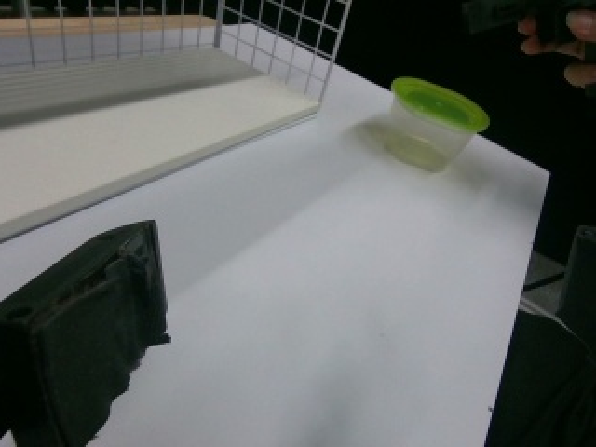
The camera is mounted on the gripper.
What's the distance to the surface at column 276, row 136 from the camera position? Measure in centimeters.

Roughly 38.3 cm

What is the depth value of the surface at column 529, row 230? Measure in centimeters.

Roughly 37.2 cm

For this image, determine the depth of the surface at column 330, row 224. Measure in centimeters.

Roughly 30.0 cm

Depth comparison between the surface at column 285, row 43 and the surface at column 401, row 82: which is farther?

The surface at column 285, row 43

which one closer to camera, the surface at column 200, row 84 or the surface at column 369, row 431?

The surface at column 369, row 431

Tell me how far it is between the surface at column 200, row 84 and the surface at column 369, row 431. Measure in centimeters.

Roughly 33.3 cm

